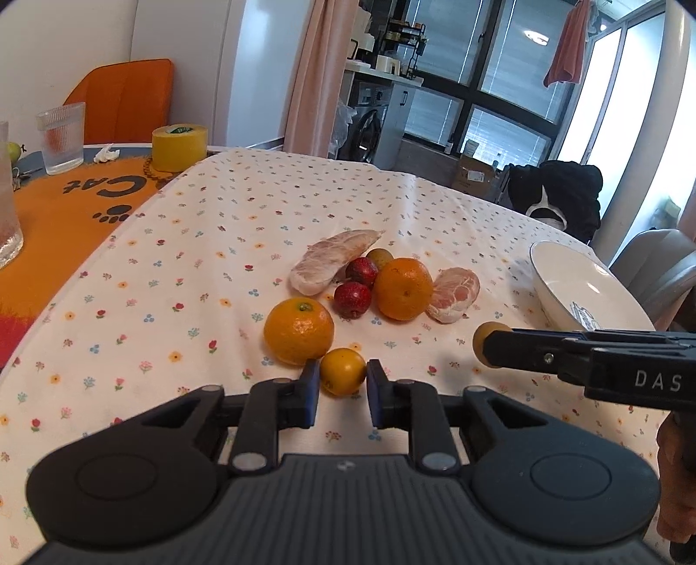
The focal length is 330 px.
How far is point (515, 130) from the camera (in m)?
2.226
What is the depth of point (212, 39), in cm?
63.9
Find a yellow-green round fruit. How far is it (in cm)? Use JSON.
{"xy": [342, 367], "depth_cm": 15.6}
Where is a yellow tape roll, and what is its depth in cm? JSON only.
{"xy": [179, 146], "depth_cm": 34.6}
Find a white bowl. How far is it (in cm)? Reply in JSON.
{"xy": [581, 297], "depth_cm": 31.9}
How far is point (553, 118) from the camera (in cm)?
197.7
